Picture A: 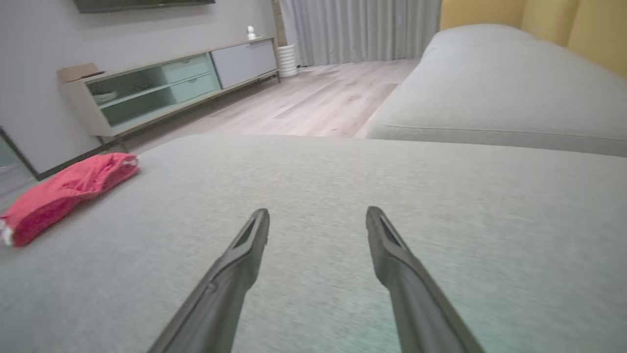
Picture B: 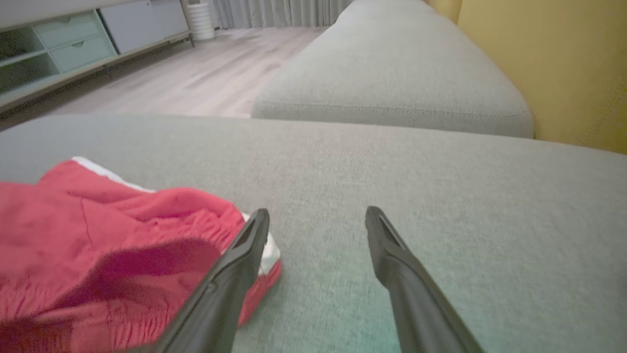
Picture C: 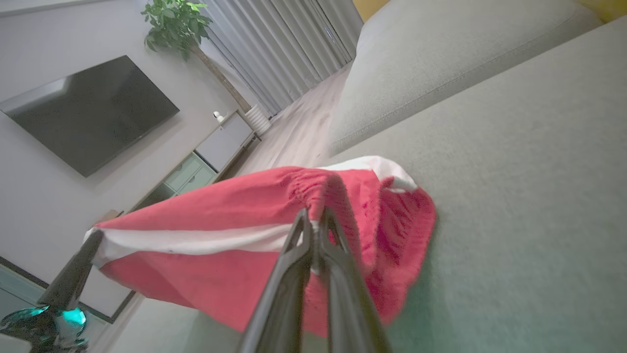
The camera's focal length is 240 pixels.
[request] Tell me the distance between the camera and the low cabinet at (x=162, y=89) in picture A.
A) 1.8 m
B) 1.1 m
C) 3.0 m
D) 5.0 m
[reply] A) 1.8 m
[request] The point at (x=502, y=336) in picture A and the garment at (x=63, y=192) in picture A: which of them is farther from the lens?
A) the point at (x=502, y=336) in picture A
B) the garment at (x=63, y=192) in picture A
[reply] B) the garment at (x=63, y=192) in picture A
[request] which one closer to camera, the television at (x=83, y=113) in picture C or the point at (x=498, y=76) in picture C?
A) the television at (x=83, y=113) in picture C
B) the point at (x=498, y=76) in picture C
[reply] B) the point at (x=498, y=76) in picture C
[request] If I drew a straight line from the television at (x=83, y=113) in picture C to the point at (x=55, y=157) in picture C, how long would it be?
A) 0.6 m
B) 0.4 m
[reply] B) 0.4 m
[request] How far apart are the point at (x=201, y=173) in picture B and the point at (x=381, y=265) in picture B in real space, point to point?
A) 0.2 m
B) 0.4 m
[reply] A) 0.2 m
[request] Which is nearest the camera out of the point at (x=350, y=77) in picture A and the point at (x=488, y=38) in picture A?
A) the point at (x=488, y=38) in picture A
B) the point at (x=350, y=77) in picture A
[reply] A) the point at (x=488, y=38) in picture A
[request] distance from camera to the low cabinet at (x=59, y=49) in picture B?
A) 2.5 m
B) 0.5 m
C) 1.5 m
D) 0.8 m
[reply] C) 1.5 m
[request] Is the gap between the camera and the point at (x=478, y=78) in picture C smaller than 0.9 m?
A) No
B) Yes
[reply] B) Yes
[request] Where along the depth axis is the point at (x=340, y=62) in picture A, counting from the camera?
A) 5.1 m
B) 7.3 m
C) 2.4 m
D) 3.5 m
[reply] D) 3.5 m
